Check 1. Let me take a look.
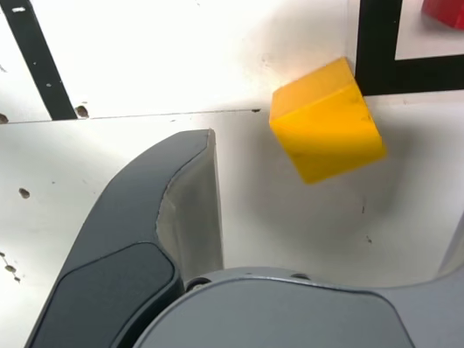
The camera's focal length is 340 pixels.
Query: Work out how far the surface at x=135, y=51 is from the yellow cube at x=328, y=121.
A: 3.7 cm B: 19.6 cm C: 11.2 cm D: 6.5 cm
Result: C
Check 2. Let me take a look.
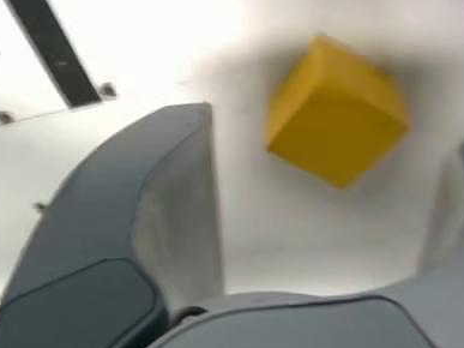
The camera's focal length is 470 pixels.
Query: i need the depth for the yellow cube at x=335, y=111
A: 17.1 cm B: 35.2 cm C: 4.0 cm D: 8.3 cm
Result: A
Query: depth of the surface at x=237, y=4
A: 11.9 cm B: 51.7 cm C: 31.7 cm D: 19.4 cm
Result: D
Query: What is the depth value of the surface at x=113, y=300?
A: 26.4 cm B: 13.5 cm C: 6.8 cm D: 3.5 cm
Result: C
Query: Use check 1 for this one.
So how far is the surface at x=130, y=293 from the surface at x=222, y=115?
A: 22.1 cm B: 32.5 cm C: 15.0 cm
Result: C
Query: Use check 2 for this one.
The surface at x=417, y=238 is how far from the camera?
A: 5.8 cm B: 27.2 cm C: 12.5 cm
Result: B
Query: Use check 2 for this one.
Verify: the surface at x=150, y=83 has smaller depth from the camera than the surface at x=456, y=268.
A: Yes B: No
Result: B
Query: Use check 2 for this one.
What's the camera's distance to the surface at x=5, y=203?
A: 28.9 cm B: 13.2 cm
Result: A
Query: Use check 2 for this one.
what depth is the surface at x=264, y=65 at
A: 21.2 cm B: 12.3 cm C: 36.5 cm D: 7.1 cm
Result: A
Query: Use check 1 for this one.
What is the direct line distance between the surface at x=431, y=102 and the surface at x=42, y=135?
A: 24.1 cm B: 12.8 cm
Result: A
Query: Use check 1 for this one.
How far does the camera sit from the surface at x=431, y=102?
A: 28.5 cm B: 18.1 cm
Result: B
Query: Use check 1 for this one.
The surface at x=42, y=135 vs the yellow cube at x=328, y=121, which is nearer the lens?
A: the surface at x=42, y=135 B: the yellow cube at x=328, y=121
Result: B
